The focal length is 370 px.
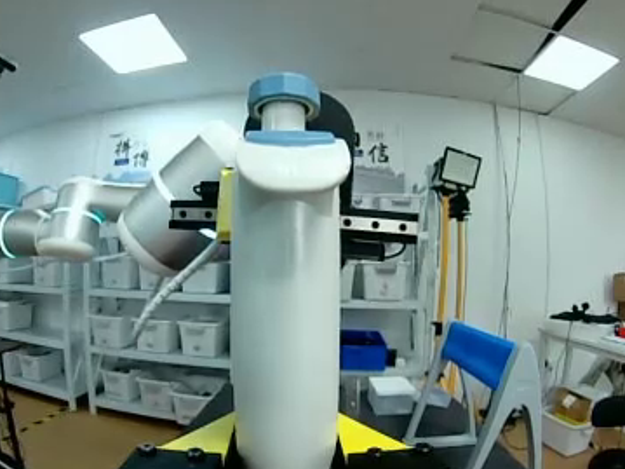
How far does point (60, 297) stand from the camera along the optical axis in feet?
9.069

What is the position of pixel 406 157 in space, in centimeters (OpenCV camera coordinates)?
(74.4, -61.7, 281.3)

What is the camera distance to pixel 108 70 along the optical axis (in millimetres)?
2362

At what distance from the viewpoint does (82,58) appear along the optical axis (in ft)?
6.961

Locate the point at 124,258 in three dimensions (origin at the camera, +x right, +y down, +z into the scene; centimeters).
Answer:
(-131.5, 14.3, 233.7)

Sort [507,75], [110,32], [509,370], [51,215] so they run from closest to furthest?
[509,370] < [51,215] < [110,32] < [507,75]

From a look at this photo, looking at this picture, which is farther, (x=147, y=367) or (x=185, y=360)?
(x=147, y=367)

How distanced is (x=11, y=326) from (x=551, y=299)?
4.688m

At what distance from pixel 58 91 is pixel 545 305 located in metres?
4.588

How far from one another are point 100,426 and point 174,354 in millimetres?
801

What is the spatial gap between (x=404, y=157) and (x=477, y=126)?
2.495ft

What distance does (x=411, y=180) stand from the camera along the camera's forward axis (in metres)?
2.789

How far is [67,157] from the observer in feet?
9.737

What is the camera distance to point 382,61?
2469 mm

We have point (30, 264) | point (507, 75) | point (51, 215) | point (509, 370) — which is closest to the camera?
point (509, 370)

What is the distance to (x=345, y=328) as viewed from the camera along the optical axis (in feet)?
8.821

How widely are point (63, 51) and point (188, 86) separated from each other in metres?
1.119

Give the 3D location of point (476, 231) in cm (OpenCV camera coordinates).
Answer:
(129.9, -5.7, 272.2)

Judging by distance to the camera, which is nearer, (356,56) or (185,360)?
(185,360)

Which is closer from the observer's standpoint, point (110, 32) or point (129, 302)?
point (110, 32)

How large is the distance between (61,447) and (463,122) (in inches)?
150.19

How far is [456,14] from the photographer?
1817mm

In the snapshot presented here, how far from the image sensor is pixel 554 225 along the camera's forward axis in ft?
8.916
